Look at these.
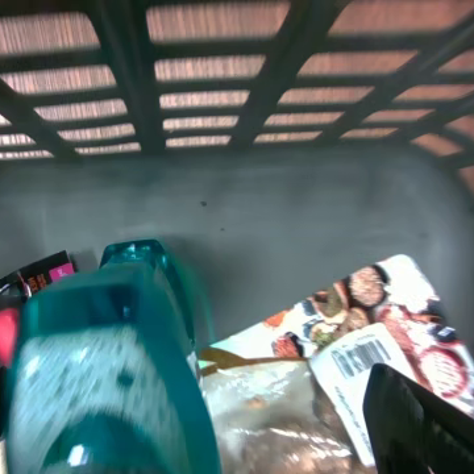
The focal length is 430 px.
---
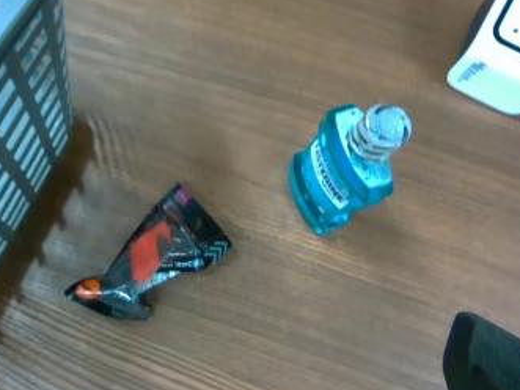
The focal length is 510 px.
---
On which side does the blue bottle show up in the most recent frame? Right.
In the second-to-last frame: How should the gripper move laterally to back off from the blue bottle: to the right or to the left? Right.
